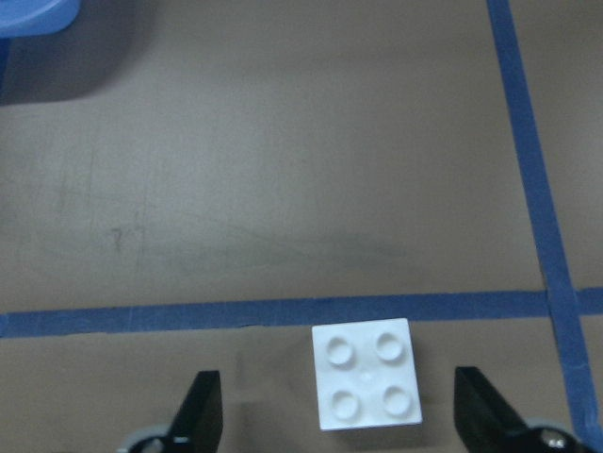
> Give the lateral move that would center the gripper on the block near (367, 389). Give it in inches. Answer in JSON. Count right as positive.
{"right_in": 0.3}
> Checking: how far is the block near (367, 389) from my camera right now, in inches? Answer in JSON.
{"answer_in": 5.5}
